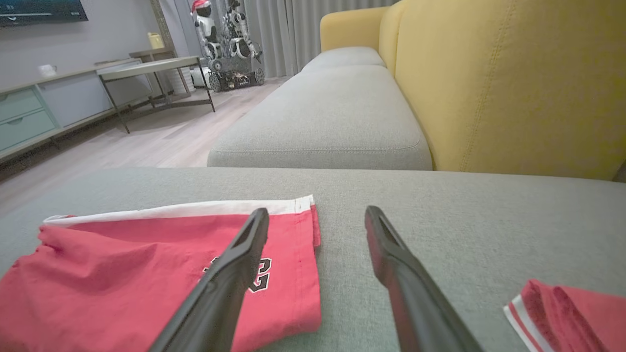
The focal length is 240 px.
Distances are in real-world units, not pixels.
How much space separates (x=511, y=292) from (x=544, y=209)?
0.477 feet

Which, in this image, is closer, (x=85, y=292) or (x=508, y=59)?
(x=85, y=292)

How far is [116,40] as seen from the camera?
2.430m

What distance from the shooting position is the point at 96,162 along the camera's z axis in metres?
1.514

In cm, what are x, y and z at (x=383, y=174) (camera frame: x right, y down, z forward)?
(10.6, -3.2, 36.2)

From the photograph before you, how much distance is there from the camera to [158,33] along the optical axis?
2814 mm

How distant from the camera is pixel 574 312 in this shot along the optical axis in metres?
0.133

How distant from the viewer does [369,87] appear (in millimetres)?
865

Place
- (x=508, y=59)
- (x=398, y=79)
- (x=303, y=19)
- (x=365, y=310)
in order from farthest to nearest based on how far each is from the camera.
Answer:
1. (x=303, y=19)
2. (x=398, y=79)
3. (x=508, y=59)
4. (x=365, y=310)

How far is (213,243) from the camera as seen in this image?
23.9 centimetres

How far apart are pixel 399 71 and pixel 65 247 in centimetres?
127.8

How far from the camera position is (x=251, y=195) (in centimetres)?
33.0

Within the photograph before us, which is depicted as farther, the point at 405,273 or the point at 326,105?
the point at 326,105

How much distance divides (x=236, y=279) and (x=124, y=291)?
0.604 feet

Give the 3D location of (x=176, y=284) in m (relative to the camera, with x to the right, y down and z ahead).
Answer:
(-0.113, 0.074, 0.197)

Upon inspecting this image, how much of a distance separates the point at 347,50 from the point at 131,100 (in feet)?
6.934

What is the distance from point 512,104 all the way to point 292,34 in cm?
355.2

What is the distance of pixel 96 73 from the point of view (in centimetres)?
196.1

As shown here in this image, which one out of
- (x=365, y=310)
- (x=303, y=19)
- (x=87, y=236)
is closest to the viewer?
(x=365, y=310)

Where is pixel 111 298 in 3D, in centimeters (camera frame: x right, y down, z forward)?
(-16.1, 8.2, 18.6)

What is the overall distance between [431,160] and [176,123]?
7.034 feet

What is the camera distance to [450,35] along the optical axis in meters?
0.487

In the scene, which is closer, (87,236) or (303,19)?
(87,236)
